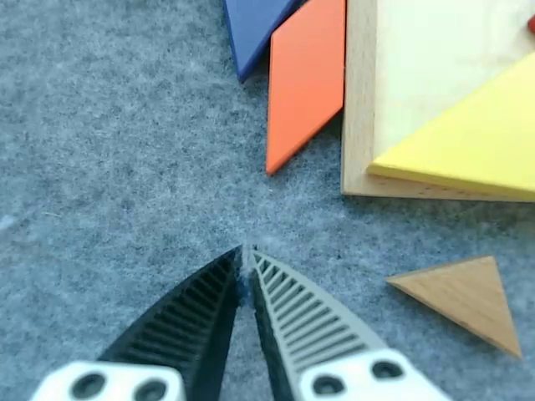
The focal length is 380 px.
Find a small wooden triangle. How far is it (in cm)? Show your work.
Pixel: (461, 296)
Edges: (452, 320), (490, 256)
Size in pixels = √((490 - 452)² + (320 - 256)²) = 74 px
Real size ≈ 2.3 cm
Depth = focal length · real size / size in pixels = 380 · 2.3 / 74 = 11.8 cm
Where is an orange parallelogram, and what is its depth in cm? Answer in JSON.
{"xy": [304, 79], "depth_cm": 12.4}
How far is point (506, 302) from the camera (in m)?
0.12
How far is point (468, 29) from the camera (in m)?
0.13
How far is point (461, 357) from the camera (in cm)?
12.5
